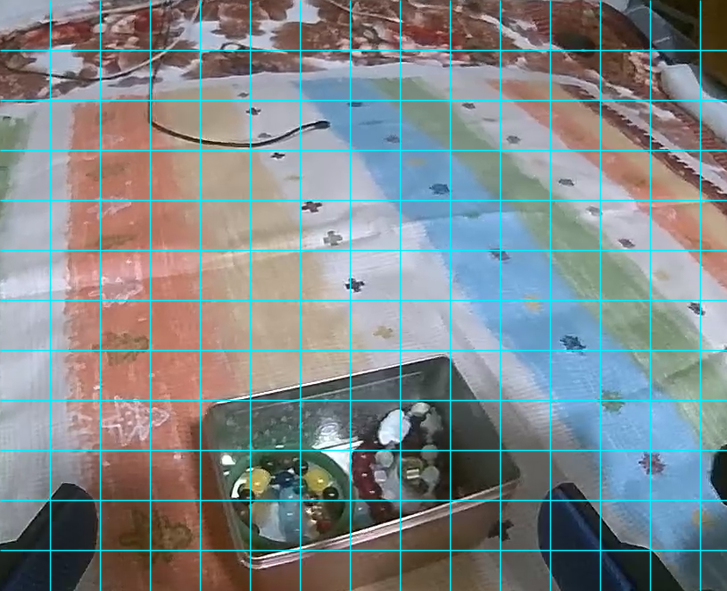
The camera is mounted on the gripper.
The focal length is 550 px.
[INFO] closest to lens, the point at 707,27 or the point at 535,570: the point at 535,570
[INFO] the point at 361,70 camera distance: 83.6 cm
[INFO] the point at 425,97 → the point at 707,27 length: 76.7 cm
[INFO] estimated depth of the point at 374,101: 74.3 cm
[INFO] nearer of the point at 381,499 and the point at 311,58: the point at 381,499
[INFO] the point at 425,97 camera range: 78.6 cm
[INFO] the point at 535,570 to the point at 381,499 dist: 10.1 cm
